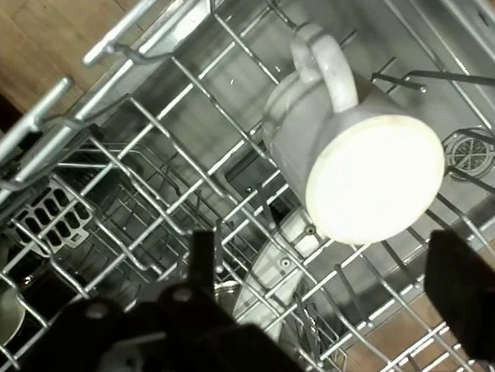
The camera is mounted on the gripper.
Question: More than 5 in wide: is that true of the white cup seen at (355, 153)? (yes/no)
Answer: no

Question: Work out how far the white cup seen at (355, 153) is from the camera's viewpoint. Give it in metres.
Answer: About 0.279 m.

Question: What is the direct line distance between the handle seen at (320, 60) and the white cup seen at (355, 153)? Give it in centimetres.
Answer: It comes to 5.2 cm.

